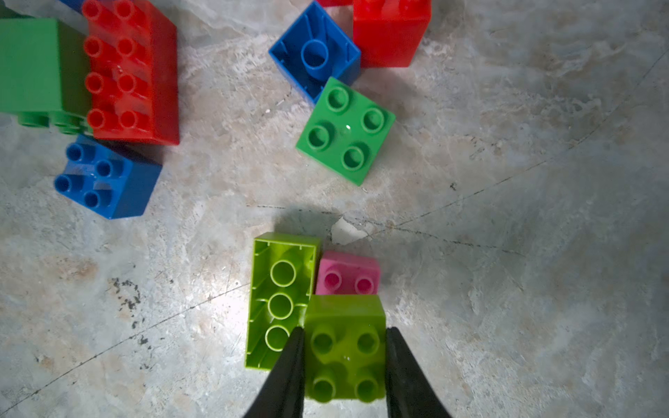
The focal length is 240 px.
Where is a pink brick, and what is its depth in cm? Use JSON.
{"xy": [347, 272], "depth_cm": 12.1}
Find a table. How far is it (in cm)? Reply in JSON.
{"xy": [507, 181], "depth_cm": 13.7}
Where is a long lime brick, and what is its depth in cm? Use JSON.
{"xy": [281, 300], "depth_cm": 12.6}
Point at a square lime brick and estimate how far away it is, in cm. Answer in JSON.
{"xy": [346, 361], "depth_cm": 8.7}
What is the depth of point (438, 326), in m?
0.14
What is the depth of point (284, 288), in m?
0.12
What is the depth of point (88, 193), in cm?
12.1
